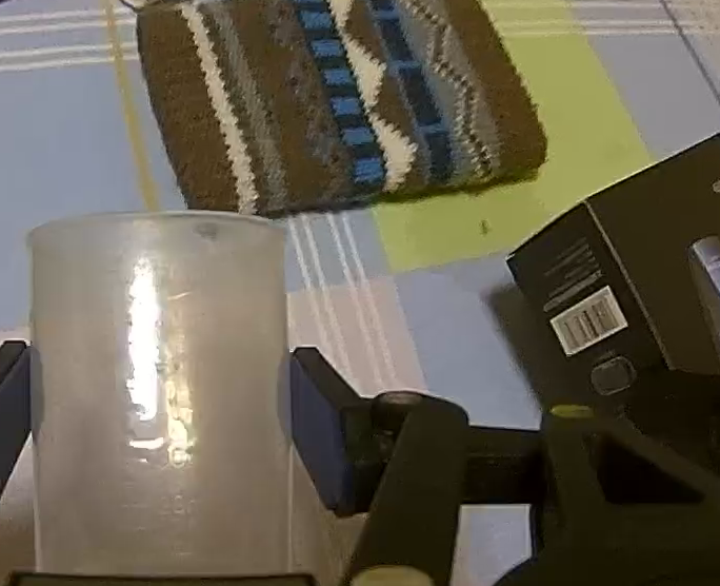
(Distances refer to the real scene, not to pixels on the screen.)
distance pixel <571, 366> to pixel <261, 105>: 13.2 cm
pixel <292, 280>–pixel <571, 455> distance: 17.2 cm
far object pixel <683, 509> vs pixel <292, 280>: pixel <292, 280>
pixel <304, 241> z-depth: 26.3 cm
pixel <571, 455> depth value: 9.2 cm
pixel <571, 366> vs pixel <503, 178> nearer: pixel <571, 366>
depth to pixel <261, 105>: 25.6 cm
